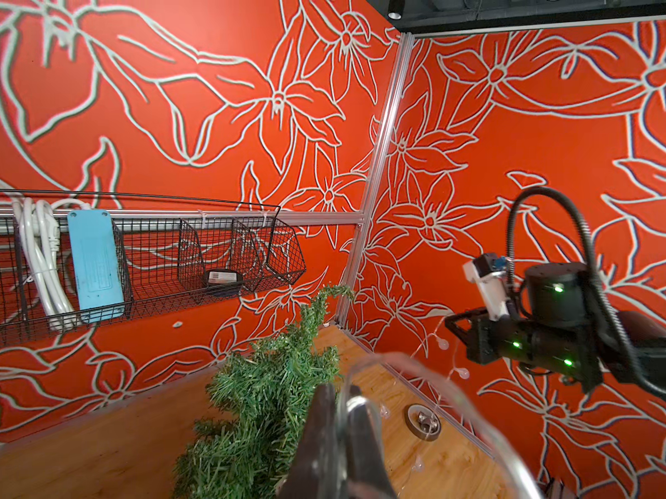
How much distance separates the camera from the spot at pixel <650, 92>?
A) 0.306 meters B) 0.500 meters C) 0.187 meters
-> B) 0.500 meters
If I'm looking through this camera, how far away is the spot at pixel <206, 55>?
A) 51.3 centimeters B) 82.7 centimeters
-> A) 51.3 centimeters
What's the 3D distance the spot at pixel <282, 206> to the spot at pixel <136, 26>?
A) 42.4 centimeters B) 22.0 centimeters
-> A) 42.4 centimeters
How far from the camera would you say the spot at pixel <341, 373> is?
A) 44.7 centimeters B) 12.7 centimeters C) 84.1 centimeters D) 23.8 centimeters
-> C) 84.1 centimeters
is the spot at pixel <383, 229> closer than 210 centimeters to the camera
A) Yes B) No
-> A) Yes
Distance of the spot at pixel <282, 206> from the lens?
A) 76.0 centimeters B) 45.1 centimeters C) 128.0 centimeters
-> A) 76.0 centimeters
